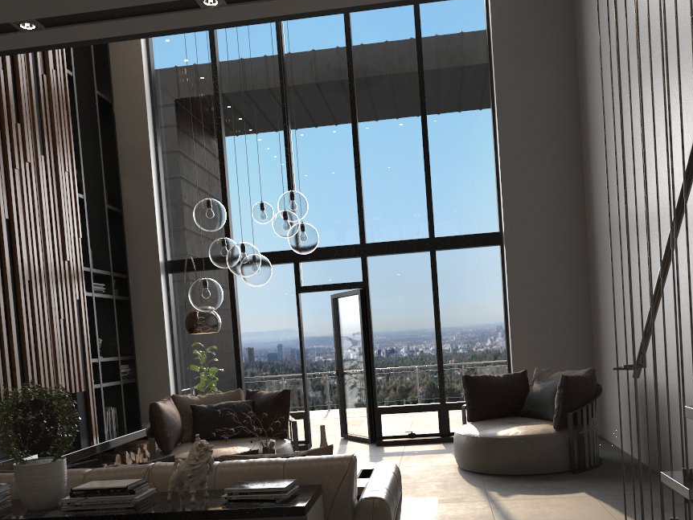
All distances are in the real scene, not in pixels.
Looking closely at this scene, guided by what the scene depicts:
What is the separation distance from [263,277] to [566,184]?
472 cm

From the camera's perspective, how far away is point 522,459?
6062mm

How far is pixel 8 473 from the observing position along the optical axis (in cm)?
337

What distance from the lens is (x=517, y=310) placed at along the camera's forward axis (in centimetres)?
839

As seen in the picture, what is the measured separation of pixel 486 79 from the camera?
9.00m

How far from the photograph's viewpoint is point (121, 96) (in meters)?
9.30

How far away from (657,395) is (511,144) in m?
6.79

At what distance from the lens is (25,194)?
6.69 metres

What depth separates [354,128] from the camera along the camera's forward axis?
904 cm

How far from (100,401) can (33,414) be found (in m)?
1.10

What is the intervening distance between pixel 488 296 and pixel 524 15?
3.29m

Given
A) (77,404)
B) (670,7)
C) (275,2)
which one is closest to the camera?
(275,2)

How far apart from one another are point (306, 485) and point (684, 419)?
1734mm

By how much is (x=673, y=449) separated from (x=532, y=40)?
17.1 feet

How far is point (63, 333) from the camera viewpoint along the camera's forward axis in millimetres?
7011

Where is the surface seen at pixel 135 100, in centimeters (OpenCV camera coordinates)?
(-263, -195, 927)

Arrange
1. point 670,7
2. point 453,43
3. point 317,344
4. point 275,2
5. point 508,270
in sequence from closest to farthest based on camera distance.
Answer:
point 275,2, point 670,7, point 508,270, point 453,43, point 317,344

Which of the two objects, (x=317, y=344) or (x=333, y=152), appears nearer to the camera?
(x=333, y=152)

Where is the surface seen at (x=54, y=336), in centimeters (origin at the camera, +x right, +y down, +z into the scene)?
(-282, 74, 682)

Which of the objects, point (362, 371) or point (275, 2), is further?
point (362, 371)

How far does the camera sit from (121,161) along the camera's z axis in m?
9.22

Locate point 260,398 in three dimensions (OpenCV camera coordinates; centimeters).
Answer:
(-89, 143, 722)

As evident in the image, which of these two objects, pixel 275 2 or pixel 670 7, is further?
pixel 670 7
